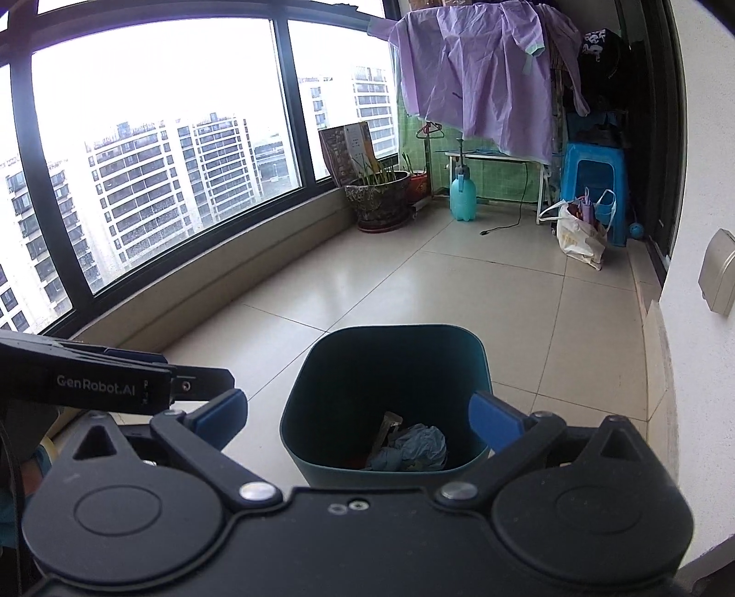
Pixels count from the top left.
Say the depth of point (x=383, y=304). (in centimetres) Leave out the unit. 106.4
Let me check the distance from point (x=116, y=450) to point (x=522, y=510). (in centimetres) Leave out the unit. 8.4
Between point (x=438, y=376) and point (x=489, y=239), how far is it? (in centimetres) Leave out the unit. 108.6
Camera distance of point (x=206, y=165)? (in centimetres) Leave out the unit. 112.1
